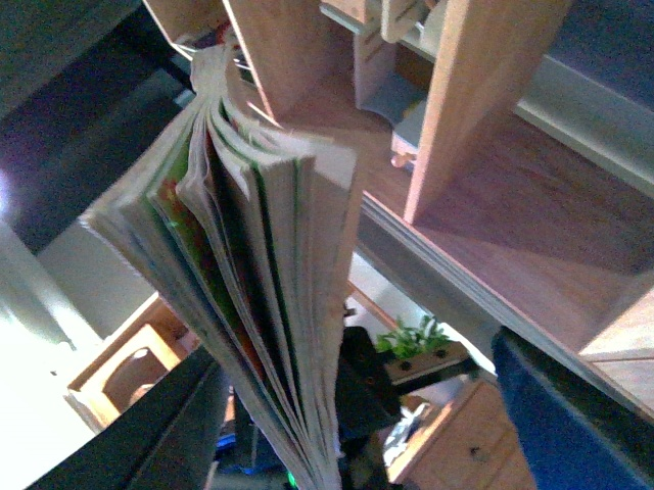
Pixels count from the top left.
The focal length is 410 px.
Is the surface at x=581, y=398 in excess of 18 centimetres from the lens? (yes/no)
no
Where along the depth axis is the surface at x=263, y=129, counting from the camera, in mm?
The camera is 80 millimetres from the surface at x=263, y=129.
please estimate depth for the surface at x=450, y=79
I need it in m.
Maybe 0.36 metres.
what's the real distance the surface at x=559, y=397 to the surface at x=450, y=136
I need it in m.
Approximately 0.46 metres.
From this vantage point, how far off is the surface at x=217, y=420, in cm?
9 centimetres.
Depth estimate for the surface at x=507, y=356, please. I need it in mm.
Depth: 94 millimetres.
